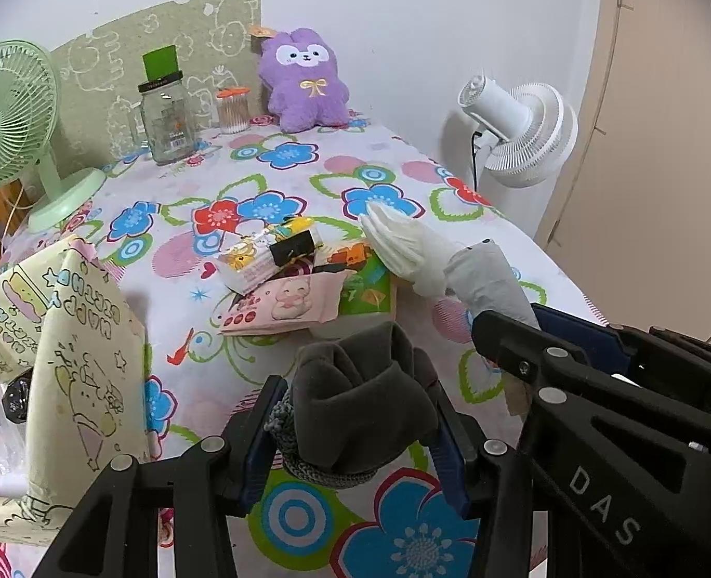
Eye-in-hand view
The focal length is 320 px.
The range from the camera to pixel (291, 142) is 433 mm.
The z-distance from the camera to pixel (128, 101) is 397 mm.
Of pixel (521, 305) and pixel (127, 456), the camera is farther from pixel (521, 305).
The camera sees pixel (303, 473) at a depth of 86 mm.
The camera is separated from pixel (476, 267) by 136 mm.
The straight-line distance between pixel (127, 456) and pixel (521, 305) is 153 mm.
